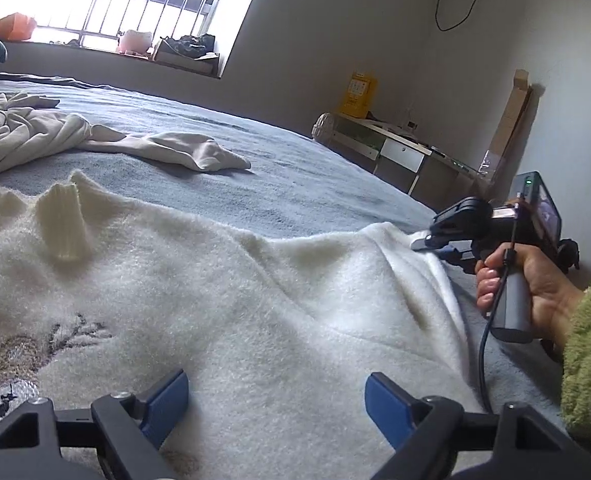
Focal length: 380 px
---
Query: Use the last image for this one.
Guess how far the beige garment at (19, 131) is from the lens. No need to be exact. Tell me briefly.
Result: Approximately 317mm.
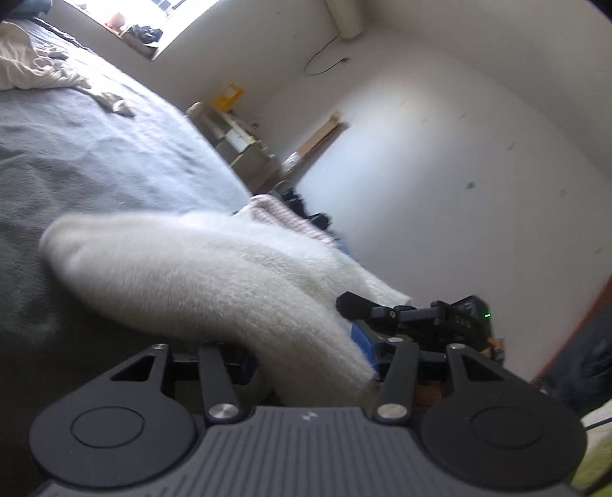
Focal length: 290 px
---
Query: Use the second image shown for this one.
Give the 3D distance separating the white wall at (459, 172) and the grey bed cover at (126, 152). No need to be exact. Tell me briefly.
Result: Close to 2014mm.
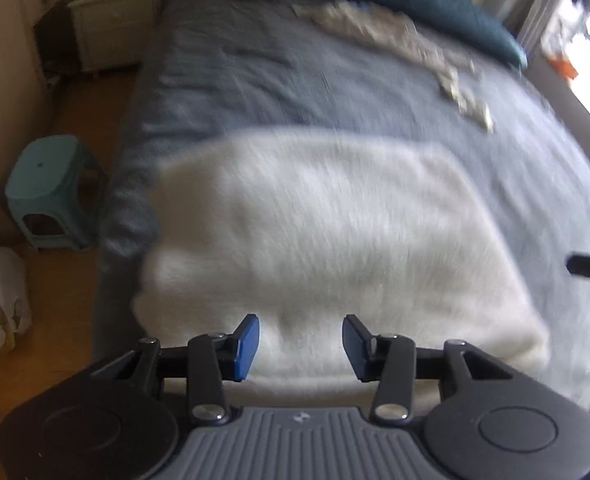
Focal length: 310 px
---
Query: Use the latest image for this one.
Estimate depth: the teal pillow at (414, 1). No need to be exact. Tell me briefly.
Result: Roughly 1017mm from the viewpoint.
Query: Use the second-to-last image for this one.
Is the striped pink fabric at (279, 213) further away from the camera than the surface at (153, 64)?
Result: no
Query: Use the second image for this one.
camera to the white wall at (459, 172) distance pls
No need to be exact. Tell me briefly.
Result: Maybe 1780mm.
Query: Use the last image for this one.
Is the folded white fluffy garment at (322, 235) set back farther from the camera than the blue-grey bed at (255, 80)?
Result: no
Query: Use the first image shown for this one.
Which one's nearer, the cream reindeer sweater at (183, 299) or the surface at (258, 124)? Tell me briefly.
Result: Closer: the cream reindeer sweater at (183, 299)
